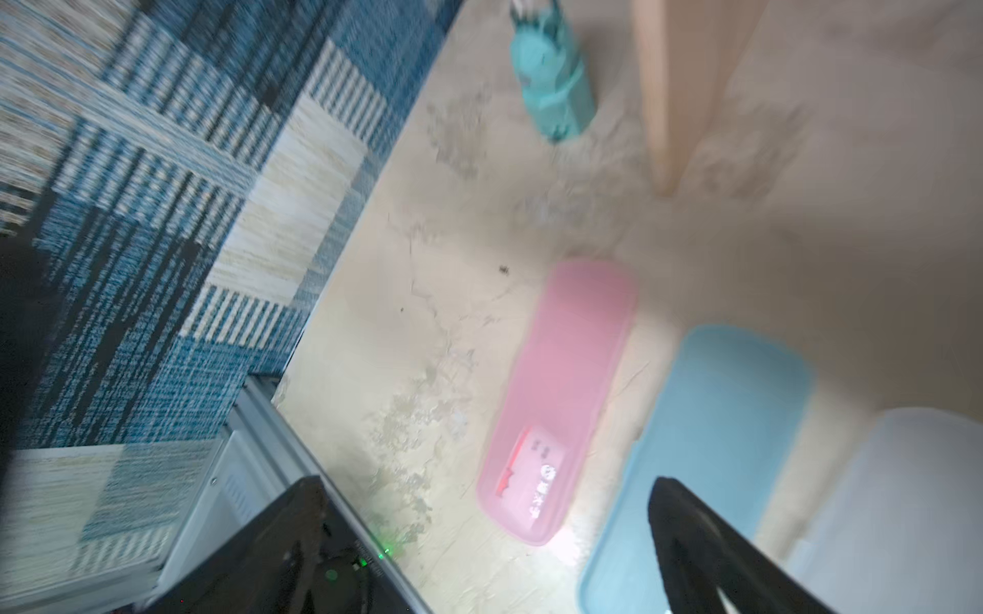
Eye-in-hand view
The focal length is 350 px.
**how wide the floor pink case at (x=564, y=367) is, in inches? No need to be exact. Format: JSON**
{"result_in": 3}

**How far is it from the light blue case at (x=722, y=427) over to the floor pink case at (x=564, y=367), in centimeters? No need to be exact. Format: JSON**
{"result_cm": 12}

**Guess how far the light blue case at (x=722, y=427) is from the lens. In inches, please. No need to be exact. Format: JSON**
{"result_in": 9}

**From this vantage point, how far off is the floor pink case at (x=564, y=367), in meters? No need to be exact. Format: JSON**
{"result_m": 0.30}

